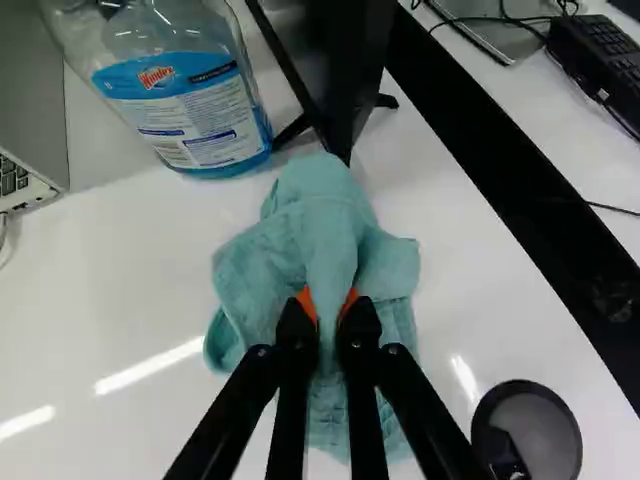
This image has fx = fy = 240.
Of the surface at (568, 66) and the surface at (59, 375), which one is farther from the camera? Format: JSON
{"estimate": "surface at (568, 66)"}
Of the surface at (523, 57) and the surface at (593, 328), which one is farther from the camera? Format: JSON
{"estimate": "surface at (523, 57)"}
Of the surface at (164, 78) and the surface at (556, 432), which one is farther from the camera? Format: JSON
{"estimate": "surface at (556, 432)"}
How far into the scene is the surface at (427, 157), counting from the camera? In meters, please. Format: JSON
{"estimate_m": 0.259}
